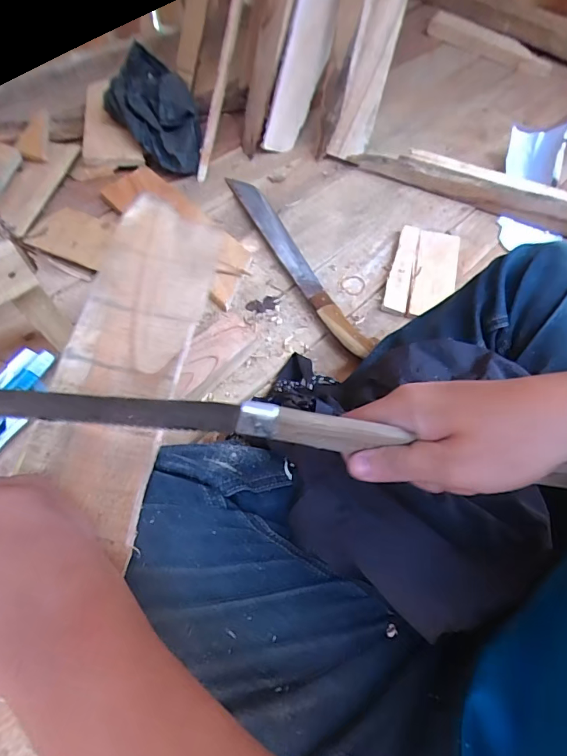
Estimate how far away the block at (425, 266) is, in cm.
66.9
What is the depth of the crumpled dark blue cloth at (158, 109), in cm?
76.6
